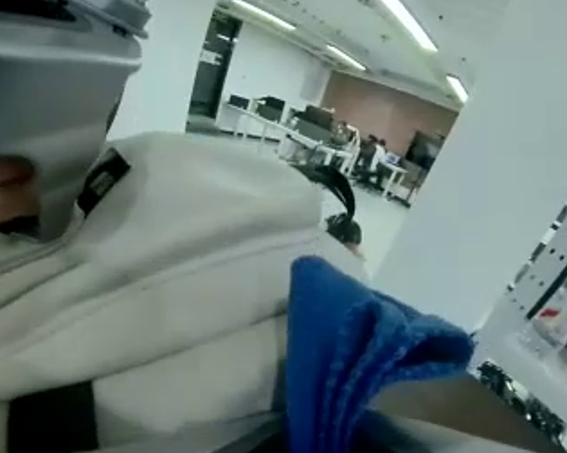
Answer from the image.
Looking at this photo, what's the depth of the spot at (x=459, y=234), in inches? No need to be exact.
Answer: 16 in
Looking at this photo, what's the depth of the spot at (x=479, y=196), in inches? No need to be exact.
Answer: 14 in
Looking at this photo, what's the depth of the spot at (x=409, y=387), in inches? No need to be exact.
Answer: 10 in
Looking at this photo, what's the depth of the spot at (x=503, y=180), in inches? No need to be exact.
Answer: 13 in
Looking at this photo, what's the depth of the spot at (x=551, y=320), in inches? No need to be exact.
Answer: 14 in
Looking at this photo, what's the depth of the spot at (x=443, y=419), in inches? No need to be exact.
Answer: 8 in
